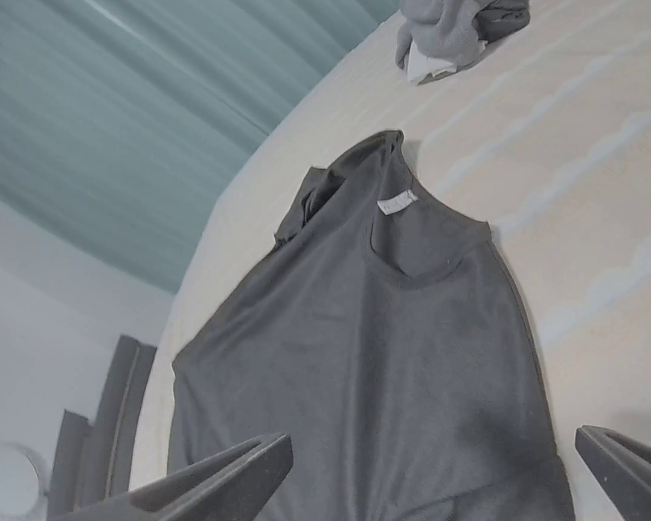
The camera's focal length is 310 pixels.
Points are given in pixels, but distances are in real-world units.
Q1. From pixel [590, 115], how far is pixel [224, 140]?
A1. 5.9 feet.

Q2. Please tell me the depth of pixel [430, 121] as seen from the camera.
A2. 1.0 feet.

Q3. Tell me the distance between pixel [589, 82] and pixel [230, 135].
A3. 5.8 feet.

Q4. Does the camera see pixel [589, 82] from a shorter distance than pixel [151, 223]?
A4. Yes.

